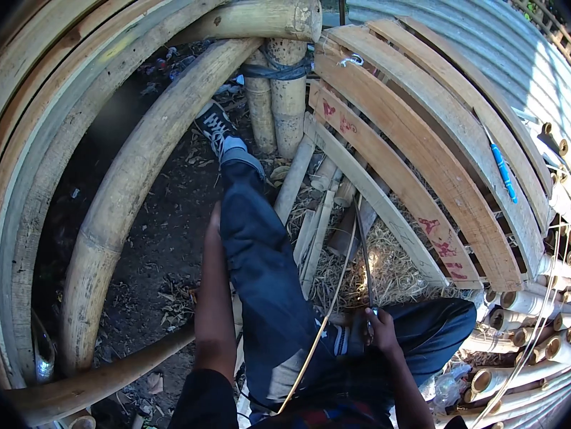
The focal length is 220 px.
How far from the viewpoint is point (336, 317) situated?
547mm

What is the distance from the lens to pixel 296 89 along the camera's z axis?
43.6cm

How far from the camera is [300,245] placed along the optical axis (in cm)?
61.7

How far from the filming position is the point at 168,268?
595mm

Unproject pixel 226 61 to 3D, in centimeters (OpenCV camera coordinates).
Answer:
(-9.5, -24.3, 27.7)

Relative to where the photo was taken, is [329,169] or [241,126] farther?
[241,126]

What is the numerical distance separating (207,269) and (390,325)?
42.9cm

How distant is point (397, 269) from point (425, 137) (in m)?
0.39

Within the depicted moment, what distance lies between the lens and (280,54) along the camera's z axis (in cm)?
34.2

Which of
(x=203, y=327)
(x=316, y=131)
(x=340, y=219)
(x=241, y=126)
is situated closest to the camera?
(x=203, y=327)

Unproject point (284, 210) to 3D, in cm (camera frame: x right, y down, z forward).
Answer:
(-0.1, -1.0, 55.5)

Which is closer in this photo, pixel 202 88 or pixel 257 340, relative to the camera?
pixel 202 88

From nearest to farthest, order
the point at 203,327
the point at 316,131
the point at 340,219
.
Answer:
the point at 203,327 → the point at 316,131 → the point at 340,219

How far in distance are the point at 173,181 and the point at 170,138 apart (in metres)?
0.51

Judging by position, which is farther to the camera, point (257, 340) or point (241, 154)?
point (241, 154)

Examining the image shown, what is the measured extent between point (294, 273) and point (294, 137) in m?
0.39

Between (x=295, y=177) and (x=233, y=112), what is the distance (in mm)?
476

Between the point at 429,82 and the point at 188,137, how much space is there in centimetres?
82.0

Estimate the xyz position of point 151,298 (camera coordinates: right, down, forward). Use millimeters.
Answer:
(-420, 265, 559)

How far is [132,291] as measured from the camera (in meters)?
0.56

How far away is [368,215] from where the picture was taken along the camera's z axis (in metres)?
0.56

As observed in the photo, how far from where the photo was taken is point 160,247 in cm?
60.7

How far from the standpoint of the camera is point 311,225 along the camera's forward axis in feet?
2.06
